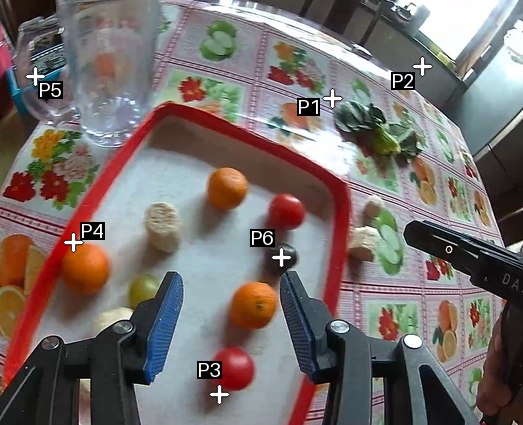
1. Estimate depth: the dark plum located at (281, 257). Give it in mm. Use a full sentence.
The camera depth at the dark plum located at (281, 257) is 198mm.
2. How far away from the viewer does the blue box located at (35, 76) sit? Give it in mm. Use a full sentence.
The camera sees the blue box located at (35, 76) at a depth of 172mm.
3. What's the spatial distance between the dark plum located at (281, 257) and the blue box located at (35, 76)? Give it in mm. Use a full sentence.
The distance of the dark plum located at (281, 257) from the blue box located at (35, 76) is about 328mm.
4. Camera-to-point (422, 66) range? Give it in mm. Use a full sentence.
Looking through the camera, point (422, 66) is about 1231mm away.
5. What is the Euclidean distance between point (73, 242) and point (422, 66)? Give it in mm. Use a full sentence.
Point (73, 242) and point (422, 66) are 1893mm apart.
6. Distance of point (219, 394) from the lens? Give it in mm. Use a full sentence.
Along the camera's viewing axis, point (219, 394) is 152mm out.
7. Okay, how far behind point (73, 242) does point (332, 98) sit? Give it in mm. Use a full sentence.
Point (332, 98) is farther from the camera than point (73, 242) by 208mm.
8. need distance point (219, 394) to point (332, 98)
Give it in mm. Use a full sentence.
As the crow flies, point (219, 394) to point (332, 98) is 393mm.
